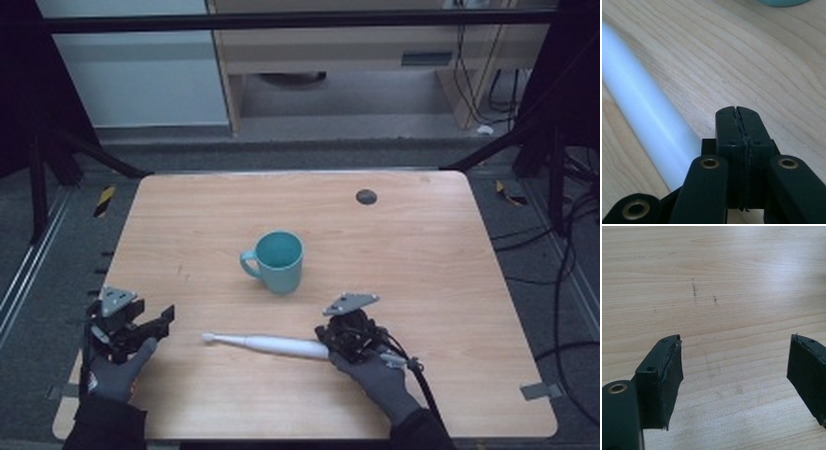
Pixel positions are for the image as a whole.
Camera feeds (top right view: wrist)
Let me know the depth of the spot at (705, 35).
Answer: around 163 mm
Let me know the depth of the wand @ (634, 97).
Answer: around 133 mm
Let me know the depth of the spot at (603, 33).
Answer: around 162 mm
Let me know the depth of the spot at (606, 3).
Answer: around 189 mm
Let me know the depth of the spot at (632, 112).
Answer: around 131 mm
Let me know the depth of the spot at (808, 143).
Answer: around 122 mm
